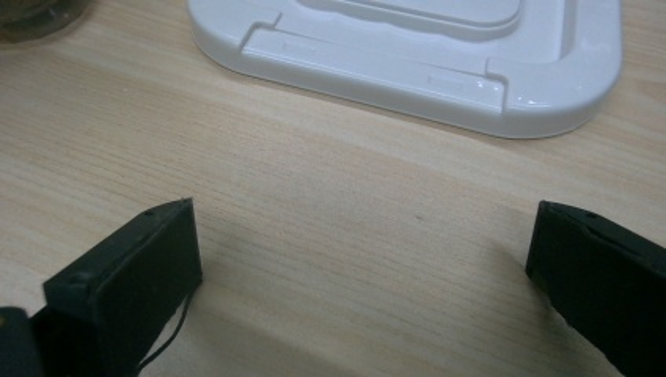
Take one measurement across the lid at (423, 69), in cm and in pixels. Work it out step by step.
Real span ≈ 13.7 cm
Edges: (233, 69), (619, 69)
Span in pixels = 619 − 233 = 386 px
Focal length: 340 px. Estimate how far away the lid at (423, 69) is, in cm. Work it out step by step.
Depth = focal length × real span ÷ span in pixels = 340 × 13.7 ÷ 386 = 12.1 cm
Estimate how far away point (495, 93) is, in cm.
11.3
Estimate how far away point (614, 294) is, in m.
0.06
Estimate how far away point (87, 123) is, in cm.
12.0
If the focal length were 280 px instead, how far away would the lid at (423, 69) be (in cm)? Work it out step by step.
Depth = focal length × real span ÷ span in pixels = 280 × 13.7 ÷ 386 = 9.9 cm
